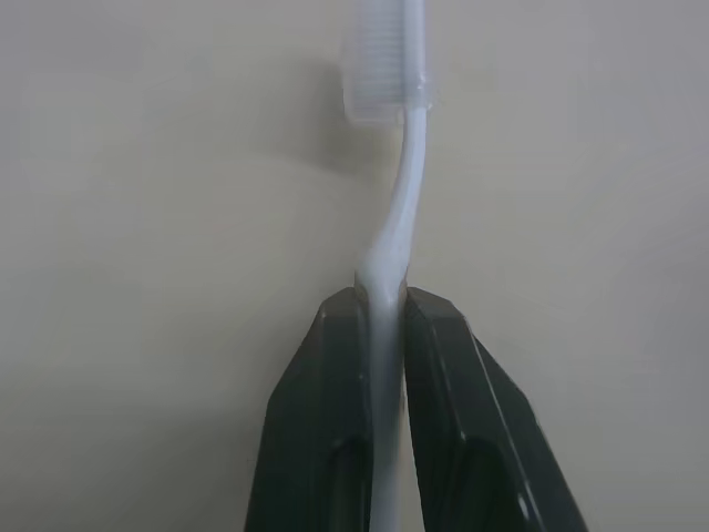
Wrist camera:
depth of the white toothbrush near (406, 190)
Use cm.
Looks like 10.1 cm.
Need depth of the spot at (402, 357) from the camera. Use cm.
That's 8.6 cm.
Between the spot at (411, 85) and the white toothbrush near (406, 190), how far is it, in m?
I get 0.027 m.
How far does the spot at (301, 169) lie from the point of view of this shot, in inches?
Its depth is about 4.6 in.
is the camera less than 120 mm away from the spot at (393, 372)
yes
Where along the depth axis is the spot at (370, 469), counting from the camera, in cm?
Roughly 5.9 cm.
